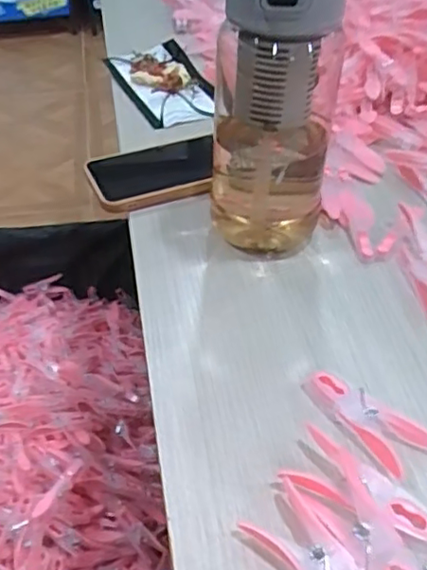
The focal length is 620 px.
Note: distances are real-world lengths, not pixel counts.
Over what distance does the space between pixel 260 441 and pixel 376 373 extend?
0.092 metres

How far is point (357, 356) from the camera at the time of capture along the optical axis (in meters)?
0.400

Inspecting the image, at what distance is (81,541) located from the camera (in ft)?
2.225

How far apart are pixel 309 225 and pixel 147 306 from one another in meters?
0.136

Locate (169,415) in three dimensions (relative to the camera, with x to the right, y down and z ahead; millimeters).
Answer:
(-26, 77, 360)

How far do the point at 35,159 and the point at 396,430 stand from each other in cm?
171.4

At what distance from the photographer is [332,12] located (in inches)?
14.01

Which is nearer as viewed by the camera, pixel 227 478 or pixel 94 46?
pixel 227 478

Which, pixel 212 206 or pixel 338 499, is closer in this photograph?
pixel 338 499

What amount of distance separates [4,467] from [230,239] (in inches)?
16.03

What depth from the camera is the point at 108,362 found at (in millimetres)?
928

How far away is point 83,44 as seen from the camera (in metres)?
2.550

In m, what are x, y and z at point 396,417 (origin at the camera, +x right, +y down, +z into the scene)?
(0.099, 0.072, 0.340)

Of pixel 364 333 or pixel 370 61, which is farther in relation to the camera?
pixel 370 61

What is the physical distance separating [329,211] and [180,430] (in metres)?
0.226

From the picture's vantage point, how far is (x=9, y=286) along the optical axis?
3.579ft

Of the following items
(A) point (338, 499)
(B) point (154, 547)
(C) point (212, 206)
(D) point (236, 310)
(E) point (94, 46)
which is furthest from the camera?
(E) point (94, 46)

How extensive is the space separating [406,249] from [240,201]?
5.10 inches

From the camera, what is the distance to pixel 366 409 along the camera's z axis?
1.136ft

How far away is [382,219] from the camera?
1.599 ft

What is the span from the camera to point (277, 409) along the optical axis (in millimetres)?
366

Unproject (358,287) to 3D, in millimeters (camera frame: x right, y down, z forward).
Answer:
(101, 2, 439)

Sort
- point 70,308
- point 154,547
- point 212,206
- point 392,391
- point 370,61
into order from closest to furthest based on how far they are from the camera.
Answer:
point 392,391 → point 212,206 → point 370,61 → point 154,547 → point 70,308
